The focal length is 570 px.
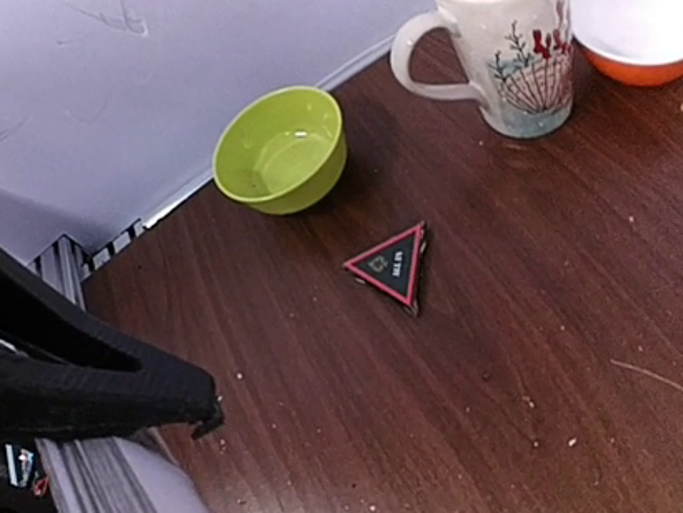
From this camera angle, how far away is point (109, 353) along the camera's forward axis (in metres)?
0.11

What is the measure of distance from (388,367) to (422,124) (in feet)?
0.67

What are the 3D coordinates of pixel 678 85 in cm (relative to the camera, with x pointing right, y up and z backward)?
(26.5, 13.3, -37.7)

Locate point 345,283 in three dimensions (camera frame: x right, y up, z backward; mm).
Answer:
(3, -20, -408)

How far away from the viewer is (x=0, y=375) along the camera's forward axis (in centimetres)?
7.9

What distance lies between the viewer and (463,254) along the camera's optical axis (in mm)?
384

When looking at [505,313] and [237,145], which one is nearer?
[505,313]

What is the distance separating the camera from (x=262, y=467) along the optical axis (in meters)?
0.36

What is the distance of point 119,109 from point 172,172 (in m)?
0.10

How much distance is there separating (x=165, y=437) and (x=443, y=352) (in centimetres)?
21.8

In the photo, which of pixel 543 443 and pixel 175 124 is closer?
pixel 543 443

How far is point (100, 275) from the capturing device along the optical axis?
0.52 meters

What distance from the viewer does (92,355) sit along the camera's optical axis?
10.7 cm

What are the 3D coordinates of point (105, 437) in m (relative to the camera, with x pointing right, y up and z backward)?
(-0.041, -0.032, -0.090)

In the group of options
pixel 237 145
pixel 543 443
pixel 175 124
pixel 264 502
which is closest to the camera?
pixel 543 443

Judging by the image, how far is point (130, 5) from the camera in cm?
44.0

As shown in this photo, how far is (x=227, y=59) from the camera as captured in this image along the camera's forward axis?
1.710ft

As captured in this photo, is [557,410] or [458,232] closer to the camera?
[557,410]

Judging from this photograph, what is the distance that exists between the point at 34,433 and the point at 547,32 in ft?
1.11

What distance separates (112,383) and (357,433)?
279 mm

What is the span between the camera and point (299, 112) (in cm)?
46.1

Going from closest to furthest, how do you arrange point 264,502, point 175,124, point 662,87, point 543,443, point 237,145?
point 543,443, point 264,502, point 662,87, point 237,145, point 175,124

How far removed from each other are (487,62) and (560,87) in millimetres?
65
